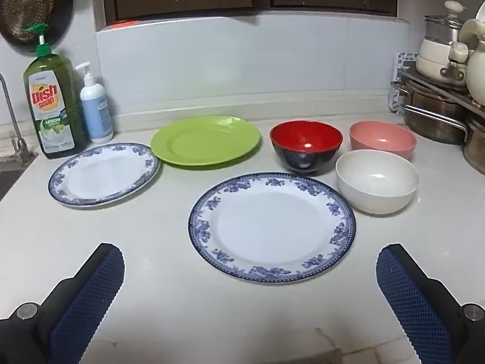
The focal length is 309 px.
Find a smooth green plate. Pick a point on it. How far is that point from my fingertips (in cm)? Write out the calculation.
Where the fingertips would meet: at (253, 238), depth: about 12.9 cm
Smooth green plate: at (206, 141), depth: about 62.7 cm
Ahead = object depth - fingertip depth = 62.7 - 12.9 = 49.8 cm
Right of the fingertips: about -9.3 cm
Down from the fingertips: about -6.1 cm
Straight-line distance = sqrt(ahead^2 + right^2 + down^2) = sqrt(49.8^2 + (-9.3)^2 + (-6.1)^2) = 51.0 cm
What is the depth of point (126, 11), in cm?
62.9
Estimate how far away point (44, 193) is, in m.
0.47
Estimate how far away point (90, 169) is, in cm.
54.0
